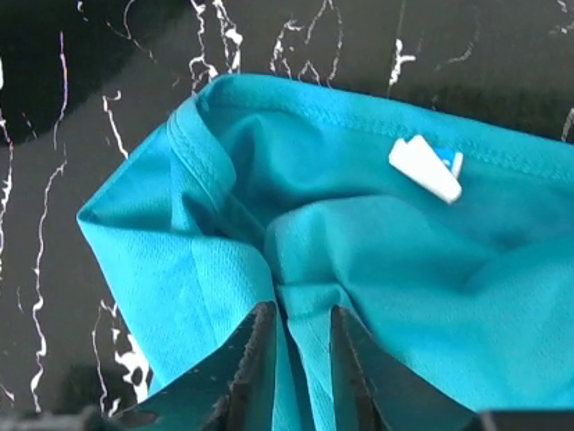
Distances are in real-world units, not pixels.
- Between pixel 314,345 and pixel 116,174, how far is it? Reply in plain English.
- 0.103 m
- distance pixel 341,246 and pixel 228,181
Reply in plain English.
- I get 0.048 m.
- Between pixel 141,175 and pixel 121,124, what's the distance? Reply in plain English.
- Somewhere around 0.053 m.
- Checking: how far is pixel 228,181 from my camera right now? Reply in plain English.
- The depth is 0.194 m.
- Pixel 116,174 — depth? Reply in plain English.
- The camera is 0.213 m from pixel 116,174.
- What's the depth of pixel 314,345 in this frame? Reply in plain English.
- 0.173 m.
